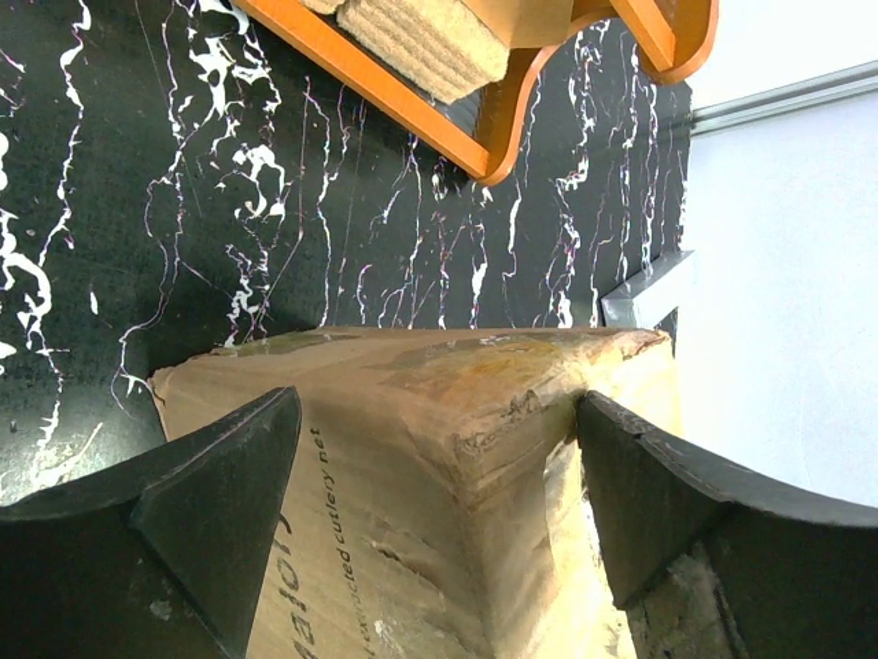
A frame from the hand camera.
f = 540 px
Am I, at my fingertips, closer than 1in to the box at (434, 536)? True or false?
False
